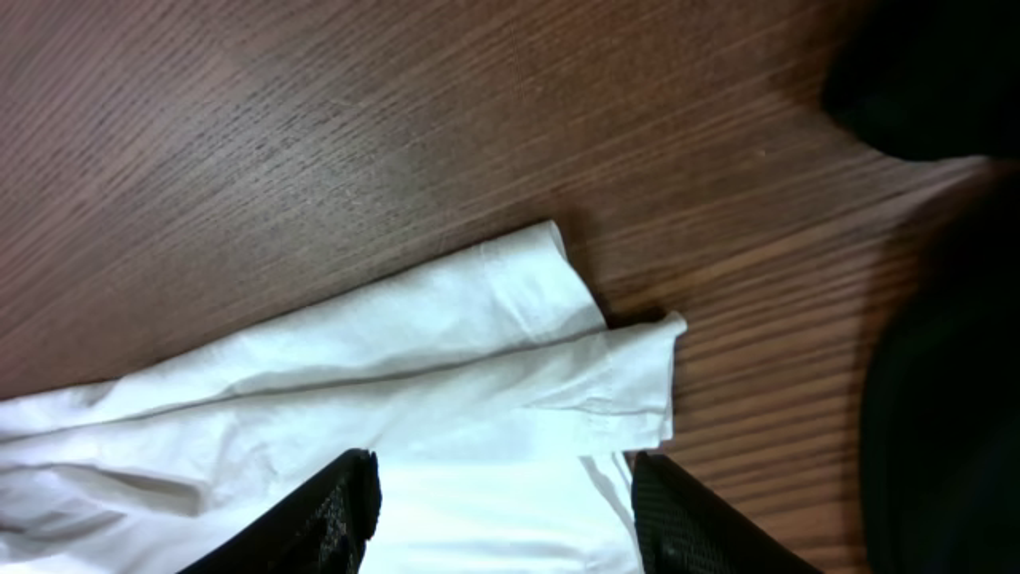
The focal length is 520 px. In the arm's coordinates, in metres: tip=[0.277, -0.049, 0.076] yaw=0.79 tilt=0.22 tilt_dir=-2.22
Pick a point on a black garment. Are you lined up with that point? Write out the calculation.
Black garment: pixel (921, 88)
Where the gripper would land: (563, 281)
Error right in the picture ≈ 0.077 m
Error up in the picture ≈ 0.063 m
Picture right, in the arm's axes = (cos(yaw), sin(yaw)) = (cos(0.79), sin(0.79)) = (0.704, 0.710)
Picture up, in the arm's axes = (-sin(yaw), cos(yaw)) = (-0.710, 0.704)
Move = error right * picture right + error up * picture up = 0.077 * (0.704, 0.710) + 0.063 * (-0.710, 0.704) = (0.009, 0.099) m
Goal = tip + move = (0.277, -0.049) + (0.009, 0.099) = (0.286, 0.050) m
Distance to move = sqrt(0.009^2 + 0.099^2) = 0.099 m
Lined up (within 0.02 m)? 0.099 >= 0.02, so no
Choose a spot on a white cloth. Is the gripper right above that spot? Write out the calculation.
White cloth: pixel (458, 369)
Where the gripper would land: (563, 281)
Error right in the picture ≈ -0.038 m
Error up in the picture ≈ -0.042 m
Picture right, in the arm's axes = (cos(yaw), sin(yaw)) = (cos(0.79), sin(0.79)) = (0.704, 0.710)
Picture up, in the arm's axes = (-sin(yaw), cos(yaw)) = (-0.710, 0.704)
Move = error right * picture right + error up * picture up = -0.038 * (0.704, 0.710) + (-0.042) * (-0.710, 0.704) = (0.003, -0.057) m
Goal = tip + move = (0.277, -0.049) + (0.003, -0.057) = (0.280, -0.106) m
Distance to move = sqrt(0.003^2 + (-0.057)^2) = 0.057 m
Lined up (within 0.02 m)? 0.057 >= 0.02, so no
